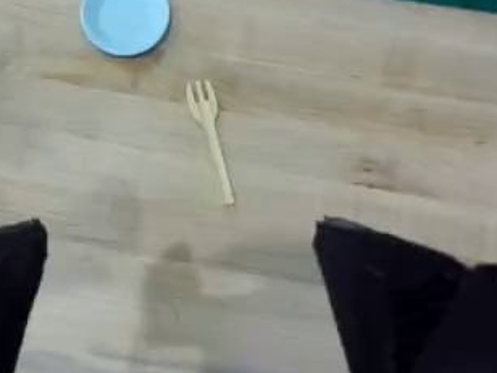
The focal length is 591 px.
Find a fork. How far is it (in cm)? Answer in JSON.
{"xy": [210, 139], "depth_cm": 51.3}
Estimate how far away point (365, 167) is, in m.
0.515
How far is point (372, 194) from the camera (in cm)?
51.2
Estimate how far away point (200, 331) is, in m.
0.496
